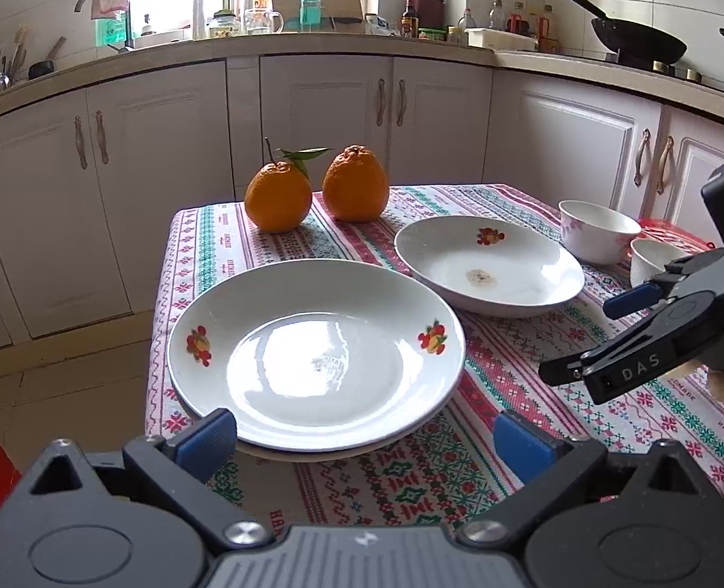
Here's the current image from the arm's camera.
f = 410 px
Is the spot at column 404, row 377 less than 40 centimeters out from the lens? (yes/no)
Yes
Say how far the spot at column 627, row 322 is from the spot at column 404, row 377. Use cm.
24.2 centimeters
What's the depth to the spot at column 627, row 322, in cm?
32.8 centimeters
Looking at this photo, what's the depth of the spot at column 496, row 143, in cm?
126.2 centimeters
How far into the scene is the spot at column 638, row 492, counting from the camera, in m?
0.059 meters
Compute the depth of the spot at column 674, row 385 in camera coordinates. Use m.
0.252 meters
